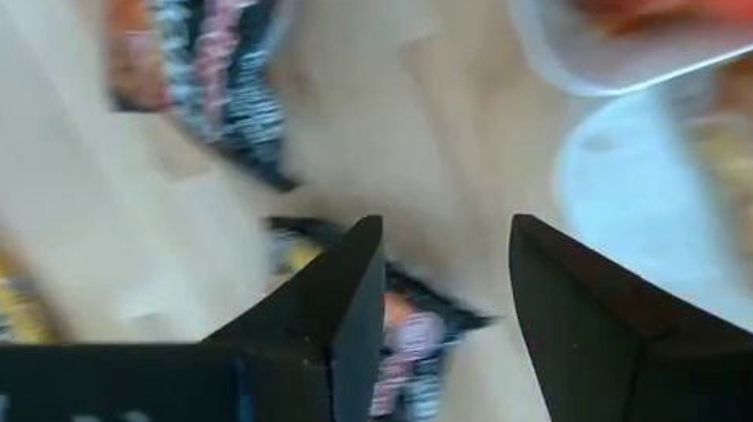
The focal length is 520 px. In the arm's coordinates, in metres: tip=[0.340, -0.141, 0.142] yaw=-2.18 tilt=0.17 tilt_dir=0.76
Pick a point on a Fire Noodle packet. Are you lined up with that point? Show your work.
Fire Noodle packet: pixel (429, 322)
Where the gripper would land: (473, 91)
Offset right in the picture ≈ -0.015 m
Offset up in the picture ≈ -0.113 m
Picture right, in the arm's axes = (cos(yaw), sin(yaw)) = (cos(-2.18), sin(-2.18)) = (-0.572, -0.820)
Picture up, in the arm's axes = (-sin(yaw), cos(yaw)) = (0.820, -0.572)
Move = offset right · picture right + offset up · picture up = -0.015 · (-0.572, -0.820) + (-0.113) · (0.820, -0.572) = (-0.084, 0.077) m
New position = tip + move = (0.340, -0.141) + (-0.084, 0.077) = (0.256, -0.064) m
Distance to move = √((-0.084)² + 0.077²) = 0.114 m
Lined up (within 0.02 m)? 0.114 ≥ 0.02, so no
